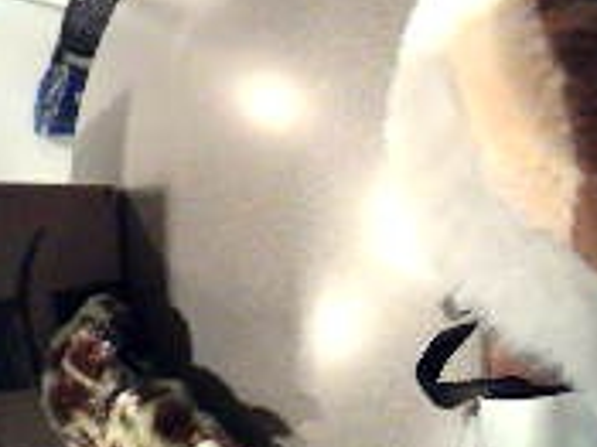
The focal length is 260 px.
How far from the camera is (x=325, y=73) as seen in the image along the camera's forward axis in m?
0.090

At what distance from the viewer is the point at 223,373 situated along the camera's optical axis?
0.416ft

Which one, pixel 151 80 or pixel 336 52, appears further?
pixel 151 80

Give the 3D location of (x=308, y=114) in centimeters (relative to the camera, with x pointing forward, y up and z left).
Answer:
(9.5, 4.1, -0.4)

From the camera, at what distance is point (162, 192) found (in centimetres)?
15.4

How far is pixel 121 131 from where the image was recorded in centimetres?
19.9

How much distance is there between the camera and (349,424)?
8.9 cm

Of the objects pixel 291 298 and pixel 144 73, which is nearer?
pixel 291 298

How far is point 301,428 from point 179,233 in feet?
0.388

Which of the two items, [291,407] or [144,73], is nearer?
[291,407]

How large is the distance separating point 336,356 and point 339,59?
110 mm

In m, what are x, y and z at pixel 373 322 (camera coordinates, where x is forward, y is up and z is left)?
(0.084, -0.033, -0.025)

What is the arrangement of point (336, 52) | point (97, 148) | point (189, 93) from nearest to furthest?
point (336, 52), point (189, 93), point (97, 148)

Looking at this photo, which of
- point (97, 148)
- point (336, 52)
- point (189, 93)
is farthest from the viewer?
point (97, 148)

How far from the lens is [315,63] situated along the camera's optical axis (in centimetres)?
9.2

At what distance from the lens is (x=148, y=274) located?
0.166m

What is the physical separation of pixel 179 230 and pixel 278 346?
8.5 cm

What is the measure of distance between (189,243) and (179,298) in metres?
0.036

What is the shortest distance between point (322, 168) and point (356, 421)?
0.098 meters

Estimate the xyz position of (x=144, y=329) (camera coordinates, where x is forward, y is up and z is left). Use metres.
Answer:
(0.174, -0.081, 0.114)

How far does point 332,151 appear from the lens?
0.296 ft

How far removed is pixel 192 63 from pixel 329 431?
0.682ft

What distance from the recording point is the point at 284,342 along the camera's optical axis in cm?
10.5
